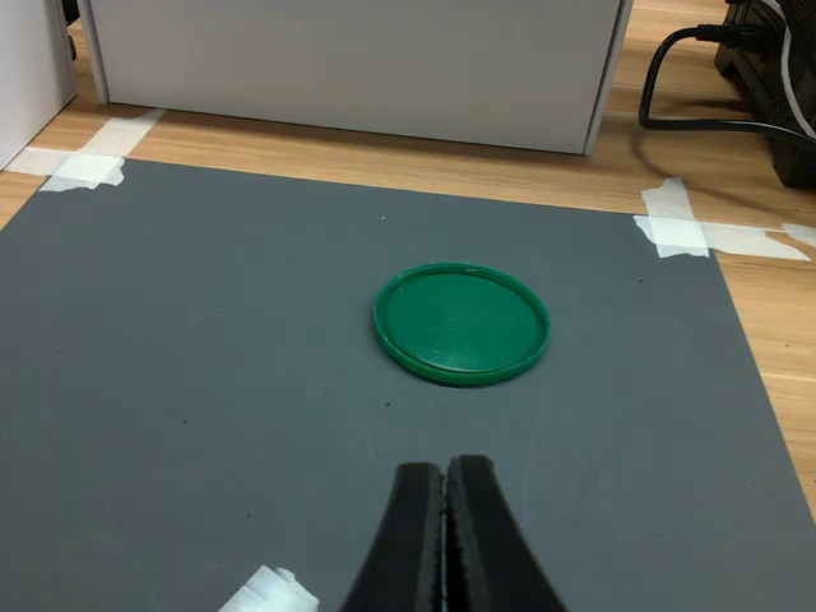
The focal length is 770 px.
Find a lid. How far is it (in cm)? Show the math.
Pixel: (459, 321)
Edge pixels: (374, 324), (550, 324)
Size in the image = 550 - 374 = 176 px
Real size ~ 8.8 cm
Depth = focal length * real size / size in the image = 770 * 8.8 / 176 = 38.5 cm
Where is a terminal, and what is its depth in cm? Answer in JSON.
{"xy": [269, 594], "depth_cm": 27.2}
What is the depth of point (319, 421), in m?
0.335
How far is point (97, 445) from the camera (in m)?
0.318
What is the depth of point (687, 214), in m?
0.489
